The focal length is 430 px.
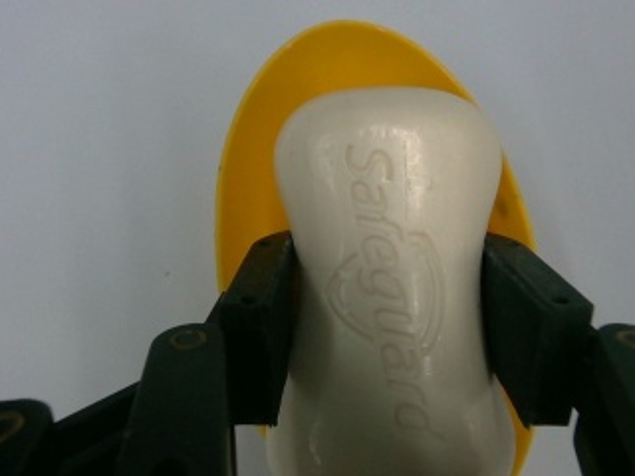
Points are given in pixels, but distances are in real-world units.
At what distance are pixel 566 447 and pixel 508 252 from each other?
109 mm

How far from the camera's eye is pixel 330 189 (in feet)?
0.241

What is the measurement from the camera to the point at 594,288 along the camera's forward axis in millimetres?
150

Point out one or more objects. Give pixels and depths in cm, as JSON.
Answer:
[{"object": "white soap bar", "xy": [387, 288], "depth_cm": 7.0}, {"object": "yellow dish", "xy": [249, 179], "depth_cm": 11.1}]

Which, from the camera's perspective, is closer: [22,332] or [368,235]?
[368,235]

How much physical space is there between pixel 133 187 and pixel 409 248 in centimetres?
12.2

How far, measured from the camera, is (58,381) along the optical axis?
0.152 m

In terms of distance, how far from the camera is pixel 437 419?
0.067 m

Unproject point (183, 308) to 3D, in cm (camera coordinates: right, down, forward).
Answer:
(-4.6, 2.4, 15.3)

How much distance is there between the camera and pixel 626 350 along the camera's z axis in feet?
0.191

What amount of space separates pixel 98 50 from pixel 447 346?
0.166 metres

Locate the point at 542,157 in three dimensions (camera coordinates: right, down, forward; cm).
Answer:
(8.5, -3.0, 15.7)

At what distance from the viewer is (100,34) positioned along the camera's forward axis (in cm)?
16.7

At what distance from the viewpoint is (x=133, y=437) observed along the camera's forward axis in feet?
0.161

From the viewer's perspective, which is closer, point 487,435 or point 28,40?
point 487,435

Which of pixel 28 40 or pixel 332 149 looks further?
pixel 28 40

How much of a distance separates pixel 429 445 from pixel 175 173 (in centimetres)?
12.8

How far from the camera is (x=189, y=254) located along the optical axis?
15.6 cm
